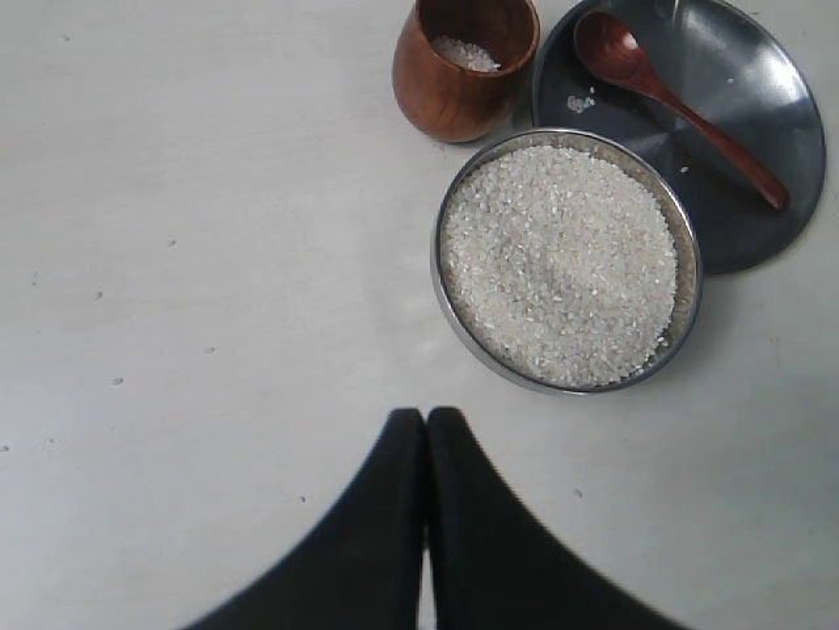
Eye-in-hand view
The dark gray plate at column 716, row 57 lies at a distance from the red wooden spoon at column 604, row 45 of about 86 mm.
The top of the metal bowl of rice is 64 mm above the tabletop.
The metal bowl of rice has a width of 138 mm.
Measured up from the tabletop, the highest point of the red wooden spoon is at 20 mm.
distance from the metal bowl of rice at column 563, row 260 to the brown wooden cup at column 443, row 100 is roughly 105 mm
